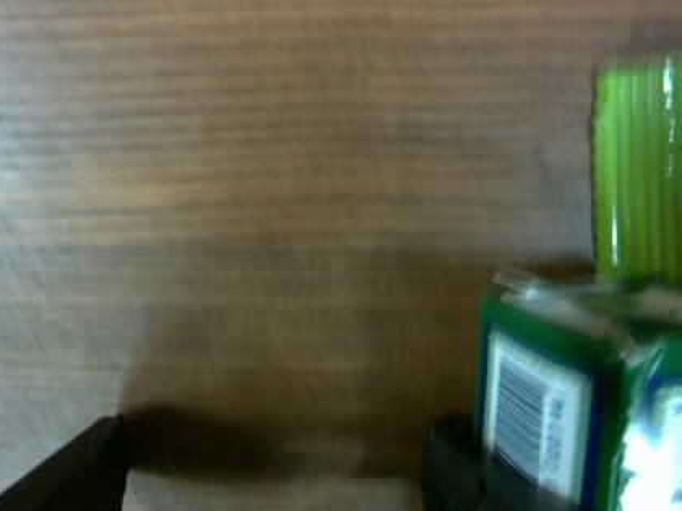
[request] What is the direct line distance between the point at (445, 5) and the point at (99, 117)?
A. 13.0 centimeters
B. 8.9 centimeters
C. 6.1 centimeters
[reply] C
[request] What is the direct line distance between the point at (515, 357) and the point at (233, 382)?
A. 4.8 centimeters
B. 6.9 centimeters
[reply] A
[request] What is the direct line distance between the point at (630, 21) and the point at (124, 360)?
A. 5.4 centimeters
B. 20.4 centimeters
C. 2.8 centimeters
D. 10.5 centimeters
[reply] D
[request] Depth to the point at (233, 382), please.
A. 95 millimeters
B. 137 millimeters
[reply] A
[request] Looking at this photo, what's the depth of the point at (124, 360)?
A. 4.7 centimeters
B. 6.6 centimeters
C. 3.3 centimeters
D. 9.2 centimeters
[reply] D
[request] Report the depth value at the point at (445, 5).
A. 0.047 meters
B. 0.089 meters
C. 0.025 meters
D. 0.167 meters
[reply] B
